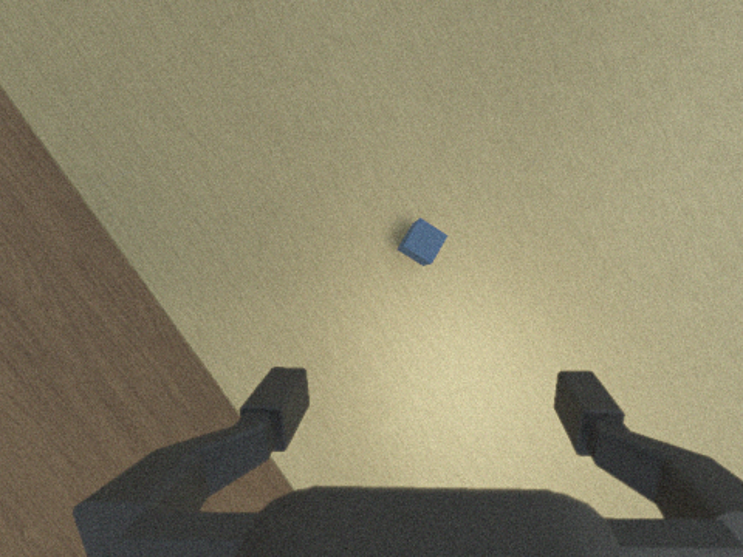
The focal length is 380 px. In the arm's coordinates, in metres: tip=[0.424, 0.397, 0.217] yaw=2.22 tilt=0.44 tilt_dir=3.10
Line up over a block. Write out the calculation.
Block: at (423, 242)
Going straight down, the gripper lands at: (356, 324)
Offset right in the picture ≈ 0.054 m
Offset up in the picture ≈ 0.072 m
Picture right, in the arm's axes = (cos(yaw), sin(yaw)) = (cos(2.22), sin(2.22)) = (-0.605, 0.797)
Picture up, in the arm's axes = (-sin(yaw), cos(yaw)) = (-0.797, -0.605)
Move = offset right × picture right + offset up × picture up = 0.054 × (-0.605, 0.797) + 0.072 × (-0.797, -0.605) = (-0.090, -0.001) m
Target = tip + move = (0.424, 0.397) + (-0.090, -0.001) = (0.334, 0.396) m
Distance to move = √((-0.090)² + (-0.001)²) = 0.090 m
Lined up before moving (within 0.02 m)? 0.090 ≥ 0.02, so no
